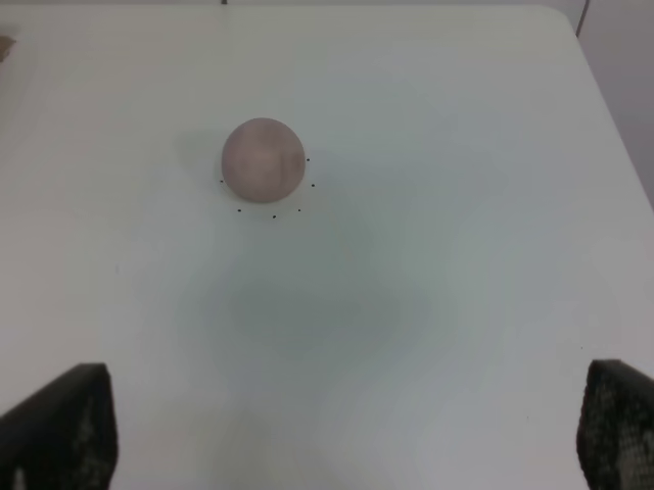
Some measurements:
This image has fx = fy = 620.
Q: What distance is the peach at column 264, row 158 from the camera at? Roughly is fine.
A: 0.47 m
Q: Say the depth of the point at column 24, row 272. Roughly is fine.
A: 0.45 m
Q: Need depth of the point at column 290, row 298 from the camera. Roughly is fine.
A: 0.44 m
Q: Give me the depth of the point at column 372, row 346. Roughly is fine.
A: 0.42 m
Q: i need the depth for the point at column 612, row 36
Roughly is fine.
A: 0.70 m
